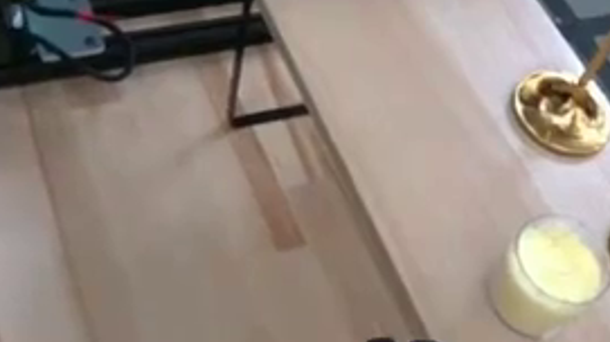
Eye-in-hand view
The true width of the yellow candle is 63mm.
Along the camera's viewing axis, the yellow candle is 356mm out.
